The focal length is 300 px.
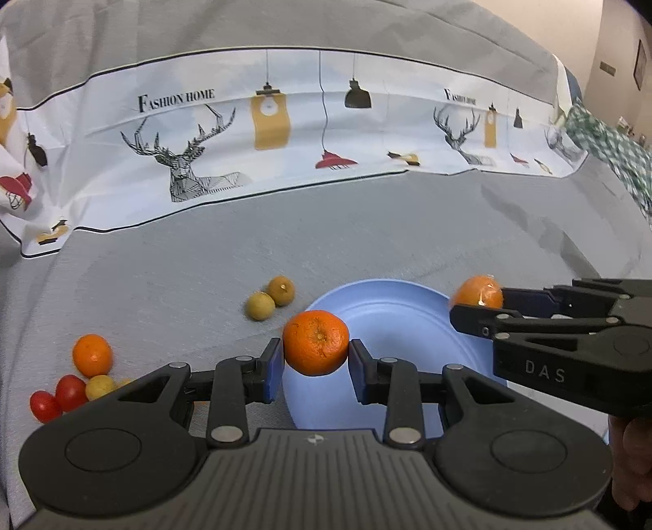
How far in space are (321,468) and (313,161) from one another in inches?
19.53

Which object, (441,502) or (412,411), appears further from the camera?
(412,411)

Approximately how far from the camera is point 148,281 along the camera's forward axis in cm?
28.4

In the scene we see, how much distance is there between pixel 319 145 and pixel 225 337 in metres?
0.39

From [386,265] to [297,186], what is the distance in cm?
18.4

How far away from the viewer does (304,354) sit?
0.460 feet

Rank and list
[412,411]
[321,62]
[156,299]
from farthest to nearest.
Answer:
1. [321,62]
2. [156,299]
3. [412,411]

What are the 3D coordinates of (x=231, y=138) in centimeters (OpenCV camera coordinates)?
(-14.1, -21.8, 44.4)

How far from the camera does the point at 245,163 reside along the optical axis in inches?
18.03

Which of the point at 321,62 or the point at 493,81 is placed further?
the point at 493,81

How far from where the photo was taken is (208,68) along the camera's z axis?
0.38m

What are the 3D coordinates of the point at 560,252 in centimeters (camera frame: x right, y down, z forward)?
(42.3, -3.6, 40.4)

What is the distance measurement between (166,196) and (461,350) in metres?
0.42

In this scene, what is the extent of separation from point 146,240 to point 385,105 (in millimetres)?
489

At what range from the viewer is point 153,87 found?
0.35 meters

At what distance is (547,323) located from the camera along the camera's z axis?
0.11 meters

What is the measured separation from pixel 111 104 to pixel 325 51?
1.210 ft

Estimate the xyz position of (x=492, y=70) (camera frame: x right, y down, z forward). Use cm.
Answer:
(47.0, -54.6, 57.6)

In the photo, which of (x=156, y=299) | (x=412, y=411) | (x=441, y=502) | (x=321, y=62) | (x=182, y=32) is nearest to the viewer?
(x=441, y=502)

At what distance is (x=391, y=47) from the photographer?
1.521ft

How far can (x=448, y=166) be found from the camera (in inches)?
21.89

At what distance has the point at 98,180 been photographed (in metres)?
0.38

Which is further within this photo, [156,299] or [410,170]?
[410,170]
